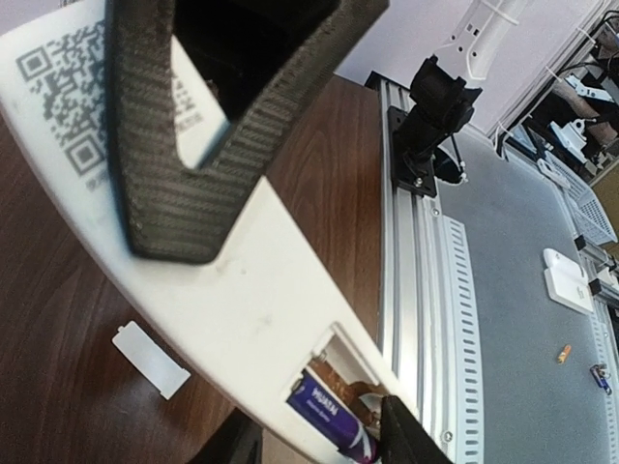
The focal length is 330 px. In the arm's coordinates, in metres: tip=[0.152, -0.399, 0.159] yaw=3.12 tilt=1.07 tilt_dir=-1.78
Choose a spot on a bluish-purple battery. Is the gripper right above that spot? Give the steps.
Bluish-purple battery: pixel (310, 400)
Where the gripper would land: (321, 410)
Gap right in the picture ~ -0.012 m
Gap up in the picture ~ -0.001 m
Picture right, in the arm's axes = (cos(yaw), sin(yaw)) = (cos(3.12), sin(3.12)) = (-1.000, 0.022)
Picture up, in the arm's axes = (-sin(yaw), cos(yaw)) = (-0.022, -1.000)
Move = gap right * picture right + gap up * picture up = -0.012 * (-1.000, 0.022) + (-0.001) * (-0.022, -1.000) = (0.012, 0.001) m
Target = tip + move = (0.152, -0.399) + (0.012, 0.001) = (0.164, -0.398) m
Distance to move = sqrt(0.012**2 + 0.001**2) = 0.012 m
Lined up (within 0.02 m)? 0.012 < 0.02, so yes
